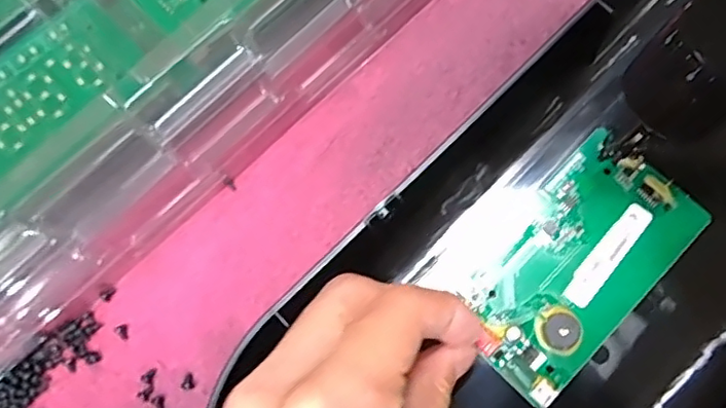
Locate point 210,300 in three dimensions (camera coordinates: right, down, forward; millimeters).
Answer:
(-64, 41, 261)

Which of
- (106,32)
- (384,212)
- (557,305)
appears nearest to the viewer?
(384,212)

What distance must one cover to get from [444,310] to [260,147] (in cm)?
13.3

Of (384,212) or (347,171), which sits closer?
(384,212)

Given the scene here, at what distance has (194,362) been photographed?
0.254 metres

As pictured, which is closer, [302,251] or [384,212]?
[384,212]

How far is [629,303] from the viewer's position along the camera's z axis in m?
0.233

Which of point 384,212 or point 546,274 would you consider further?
point 546,274

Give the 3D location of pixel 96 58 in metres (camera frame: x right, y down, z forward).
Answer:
(-0.107, -0.059, 0.256)

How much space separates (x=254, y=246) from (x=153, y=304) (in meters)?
0.049

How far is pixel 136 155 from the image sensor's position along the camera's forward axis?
24.6 cm

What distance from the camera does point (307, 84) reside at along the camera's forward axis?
0.920 feet

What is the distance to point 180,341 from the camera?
0.847 ft

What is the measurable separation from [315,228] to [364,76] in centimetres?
7.4

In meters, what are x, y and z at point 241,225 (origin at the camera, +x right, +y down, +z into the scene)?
(-0.053, 0.010, 0.269)

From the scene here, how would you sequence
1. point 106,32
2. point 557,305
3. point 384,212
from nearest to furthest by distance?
point 384,212
point 557,305
point 106,32

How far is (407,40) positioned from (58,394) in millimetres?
216

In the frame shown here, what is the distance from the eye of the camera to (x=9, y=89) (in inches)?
10.08

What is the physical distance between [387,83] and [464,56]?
39mm

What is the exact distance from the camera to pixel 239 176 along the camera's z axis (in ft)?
0.908

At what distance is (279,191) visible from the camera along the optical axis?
274 millimetres

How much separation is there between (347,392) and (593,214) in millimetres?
146

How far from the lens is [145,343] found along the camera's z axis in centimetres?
26.0
